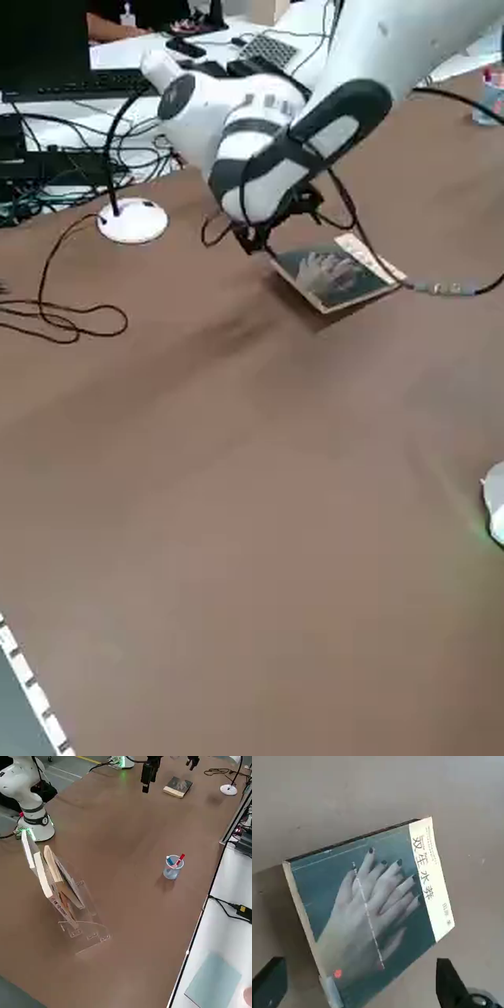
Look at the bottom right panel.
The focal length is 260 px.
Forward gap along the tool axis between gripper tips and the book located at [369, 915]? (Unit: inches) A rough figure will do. Around 4in
